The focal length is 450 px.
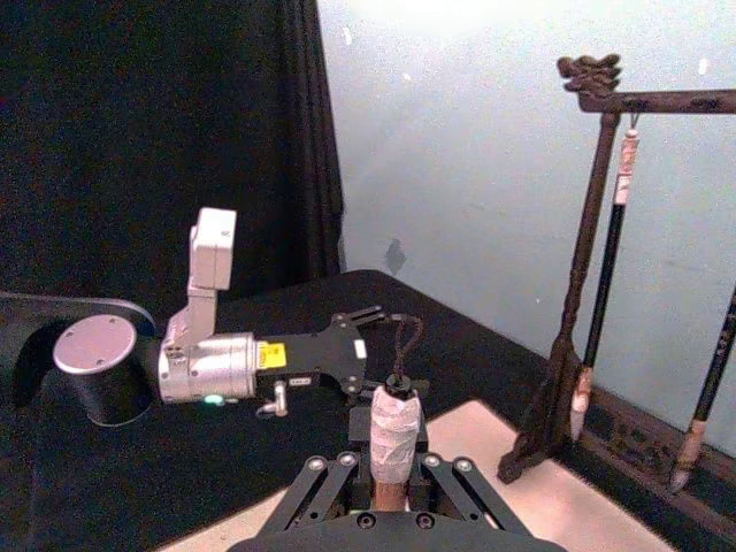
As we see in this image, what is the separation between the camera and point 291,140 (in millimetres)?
956

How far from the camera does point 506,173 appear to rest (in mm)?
612

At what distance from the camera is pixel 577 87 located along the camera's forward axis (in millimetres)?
335

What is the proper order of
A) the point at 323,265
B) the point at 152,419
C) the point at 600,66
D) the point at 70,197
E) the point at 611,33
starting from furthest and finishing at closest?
the point at 323,265
the point at 70,197
the point at 152,419
the point at 611,33
the point at 600,66

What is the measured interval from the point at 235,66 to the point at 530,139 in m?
0.587

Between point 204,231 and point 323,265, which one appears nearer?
point 204,231

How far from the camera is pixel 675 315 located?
46.7 cm

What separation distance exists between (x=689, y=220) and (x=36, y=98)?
3.002 ft

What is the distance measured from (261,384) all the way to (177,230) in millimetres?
600

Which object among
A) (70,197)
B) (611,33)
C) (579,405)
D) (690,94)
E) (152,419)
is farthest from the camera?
(70,197)

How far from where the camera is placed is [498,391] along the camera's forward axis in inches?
22.04

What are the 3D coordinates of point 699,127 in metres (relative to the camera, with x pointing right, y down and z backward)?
(0.305, -0.136, -0.409)

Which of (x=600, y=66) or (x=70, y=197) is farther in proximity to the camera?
(x=70, y=197)

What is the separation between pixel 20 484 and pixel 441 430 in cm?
45.7

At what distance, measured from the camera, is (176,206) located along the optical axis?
873mm

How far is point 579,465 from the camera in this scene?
44.0 centimetres

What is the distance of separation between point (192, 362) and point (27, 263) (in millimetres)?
611

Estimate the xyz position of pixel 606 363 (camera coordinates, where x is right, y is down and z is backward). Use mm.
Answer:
(293, 107, -547)

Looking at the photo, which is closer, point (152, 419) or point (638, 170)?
point (638, 170)

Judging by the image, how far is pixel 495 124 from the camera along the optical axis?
0.608 m

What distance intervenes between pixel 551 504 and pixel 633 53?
43.7 cm

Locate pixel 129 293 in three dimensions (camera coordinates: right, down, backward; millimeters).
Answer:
(-459, 34, -876)

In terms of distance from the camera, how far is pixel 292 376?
0.389m
